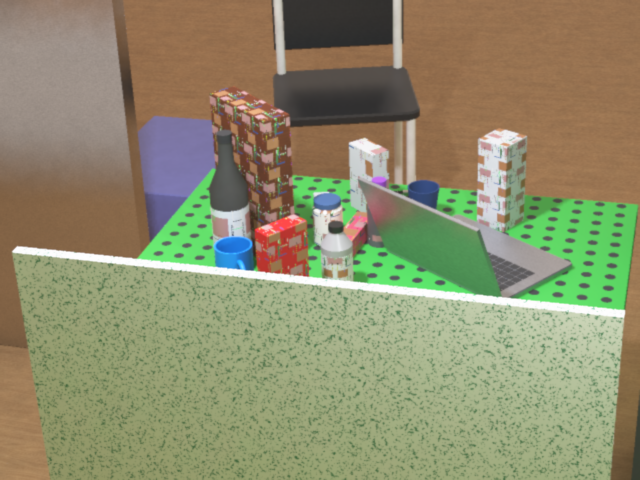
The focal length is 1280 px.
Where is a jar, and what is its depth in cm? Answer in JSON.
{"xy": [325, 213], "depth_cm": 261.9}
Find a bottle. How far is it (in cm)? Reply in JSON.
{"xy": [337, 254], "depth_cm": 244.2}
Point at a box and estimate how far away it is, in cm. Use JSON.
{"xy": [501, 179], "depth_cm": 264.5}
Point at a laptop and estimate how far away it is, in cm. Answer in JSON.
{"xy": [459, 246], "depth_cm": 238.5}
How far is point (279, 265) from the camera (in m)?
2.37
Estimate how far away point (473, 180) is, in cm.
446.4
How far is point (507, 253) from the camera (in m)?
2.59
